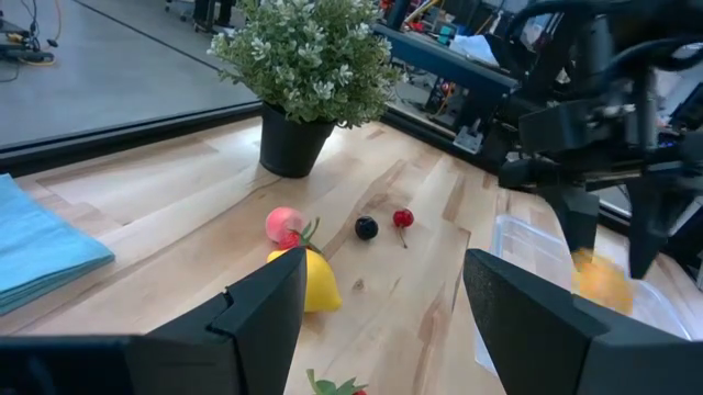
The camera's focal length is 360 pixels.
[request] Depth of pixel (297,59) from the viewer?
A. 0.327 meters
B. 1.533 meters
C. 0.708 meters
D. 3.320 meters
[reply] A.
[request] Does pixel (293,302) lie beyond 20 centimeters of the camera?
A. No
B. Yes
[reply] A.
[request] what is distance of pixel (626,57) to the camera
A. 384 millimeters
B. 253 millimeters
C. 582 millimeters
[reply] B.
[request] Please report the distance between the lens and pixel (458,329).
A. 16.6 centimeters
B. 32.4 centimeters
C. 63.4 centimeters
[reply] B.
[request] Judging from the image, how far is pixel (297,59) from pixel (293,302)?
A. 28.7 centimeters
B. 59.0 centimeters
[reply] A.
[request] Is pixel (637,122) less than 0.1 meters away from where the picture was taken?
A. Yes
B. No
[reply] B.
